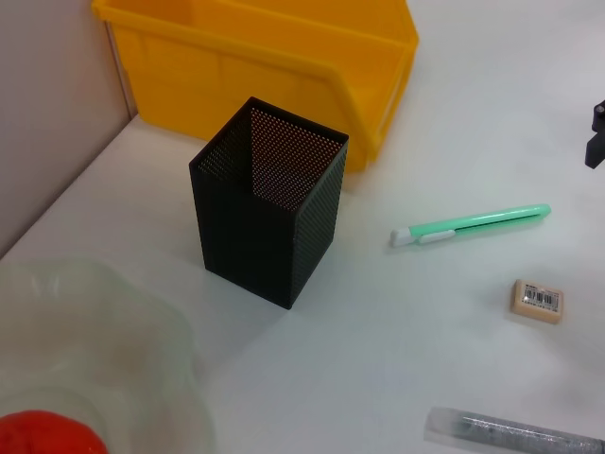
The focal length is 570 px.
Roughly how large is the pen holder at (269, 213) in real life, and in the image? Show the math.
Physical size ~ 12.6 cm
Opposite edges: (229, 280), (295, 115)
Size in pixels = sqrt((295 - 229)**2 + (280 - 115)**2) = 178 px
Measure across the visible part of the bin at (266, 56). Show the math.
Physical size ~ 23.1 cm
Opposite edges: (129, 92), (404, 92)
Size in pixels = 404 - 129 = 275 px
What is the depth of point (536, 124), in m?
0.527
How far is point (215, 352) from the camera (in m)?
0.382
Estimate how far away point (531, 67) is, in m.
0.577
